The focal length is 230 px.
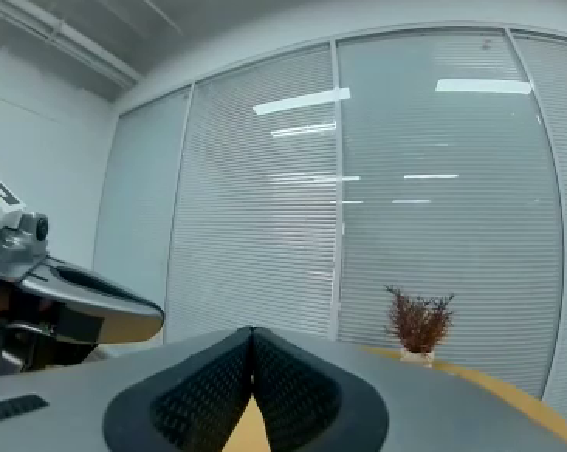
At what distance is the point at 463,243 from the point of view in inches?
33.76

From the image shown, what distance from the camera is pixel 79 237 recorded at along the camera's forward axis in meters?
1.68

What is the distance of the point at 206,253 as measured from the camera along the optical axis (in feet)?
4.25

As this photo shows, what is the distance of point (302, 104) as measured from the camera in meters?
1.19

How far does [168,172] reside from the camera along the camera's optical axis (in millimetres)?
1495

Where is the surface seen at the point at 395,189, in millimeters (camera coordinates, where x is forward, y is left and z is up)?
(983, -496, 156)

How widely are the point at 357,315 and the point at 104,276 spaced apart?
1985mm

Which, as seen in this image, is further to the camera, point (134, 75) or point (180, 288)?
point (134, 75)

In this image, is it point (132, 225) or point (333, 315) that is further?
point (132, 225)

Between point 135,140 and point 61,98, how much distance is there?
3.224ft

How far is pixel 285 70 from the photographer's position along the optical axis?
1.25 metres

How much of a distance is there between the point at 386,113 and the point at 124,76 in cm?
241.8

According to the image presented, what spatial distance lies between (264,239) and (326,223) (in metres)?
0.32

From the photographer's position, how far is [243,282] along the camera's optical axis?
1192mm

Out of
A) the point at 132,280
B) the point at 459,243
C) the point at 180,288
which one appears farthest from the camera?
the point at 132,280

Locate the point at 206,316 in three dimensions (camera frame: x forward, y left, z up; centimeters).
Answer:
(125.1, 43.2, -52.6)

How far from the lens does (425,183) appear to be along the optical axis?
0.94 metres

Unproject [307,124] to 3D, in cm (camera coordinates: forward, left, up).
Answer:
(116.5, -13.3, 53.1)

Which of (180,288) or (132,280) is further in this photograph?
(132,280)

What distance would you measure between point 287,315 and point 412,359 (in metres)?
0.61

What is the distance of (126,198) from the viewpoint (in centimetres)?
164.9

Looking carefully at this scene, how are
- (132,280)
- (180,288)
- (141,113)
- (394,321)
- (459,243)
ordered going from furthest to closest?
1. (141,113)
2. (132,280)
3. (180,288)
4. (459,243)
5. (394,321)

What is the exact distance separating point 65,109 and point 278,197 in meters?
2.27
